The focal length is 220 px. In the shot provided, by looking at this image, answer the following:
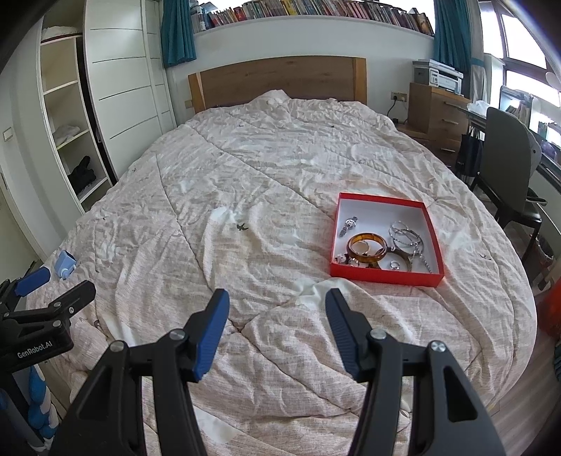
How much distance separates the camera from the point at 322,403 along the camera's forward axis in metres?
0.192

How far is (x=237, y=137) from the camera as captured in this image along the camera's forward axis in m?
0.974

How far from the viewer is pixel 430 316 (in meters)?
0.256

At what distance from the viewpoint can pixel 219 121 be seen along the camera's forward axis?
125.2cm

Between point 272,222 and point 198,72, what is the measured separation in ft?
6.271

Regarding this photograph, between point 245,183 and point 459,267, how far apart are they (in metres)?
0.566

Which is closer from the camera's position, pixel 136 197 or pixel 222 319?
pixel 222 319

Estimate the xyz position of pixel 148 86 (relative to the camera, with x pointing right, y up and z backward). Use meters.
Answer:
(-1.086, 1.255, -1.236)

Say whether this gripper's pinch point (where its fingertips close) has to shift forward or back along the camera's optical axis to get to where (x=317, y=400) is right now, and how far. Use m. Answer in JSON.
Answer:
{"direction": "forward", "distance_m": 0.066}

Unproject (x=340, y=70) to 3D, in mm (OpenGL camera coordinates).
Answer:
(534, 1394, -1360)

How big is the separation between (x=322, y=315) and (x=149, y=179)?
0.857 m

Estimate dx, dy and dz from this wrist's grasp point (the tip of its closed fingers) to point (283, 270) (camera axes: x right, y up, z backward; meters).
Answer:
(0.008, -0.021, -0.230)

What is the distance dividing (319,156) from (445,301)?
594 millimetres

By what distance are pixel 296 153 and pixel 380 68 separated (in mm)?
1578

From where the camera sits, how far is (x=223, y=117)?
4.235 feet

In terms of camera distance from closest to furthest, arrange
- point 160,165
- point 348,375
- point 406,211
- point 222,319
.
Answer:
point 222,319, point 348,375, point 406,211, point 160,165

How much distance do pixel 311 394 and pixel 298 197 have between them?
0.416 m

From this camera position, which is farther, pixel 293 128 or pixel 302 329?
pixel 293 128

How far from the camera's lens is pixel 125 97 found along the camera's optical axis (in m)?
1.021

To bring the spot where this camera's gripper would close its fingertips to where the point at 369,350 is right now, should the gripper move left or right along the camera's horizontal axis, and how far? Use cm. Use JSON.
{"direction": "right", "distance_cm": 3.4}

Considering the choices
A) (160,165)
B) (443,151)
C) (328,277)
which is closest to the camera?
(328,277)

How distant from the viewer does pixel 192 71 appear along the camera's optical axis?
1.464 meters

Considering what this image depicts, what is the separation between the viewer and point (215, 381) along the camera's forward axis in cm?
22.5

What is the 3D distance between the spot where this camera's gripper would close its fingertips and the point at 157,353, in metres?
0.082

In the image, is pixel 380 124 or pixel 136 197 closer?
pixel 136 197

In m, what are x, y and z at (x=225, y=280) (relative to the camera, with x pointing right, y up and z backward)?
(-0.089, -0.076, -0.356)

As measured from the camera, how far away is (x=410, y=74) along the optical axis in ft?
4.162
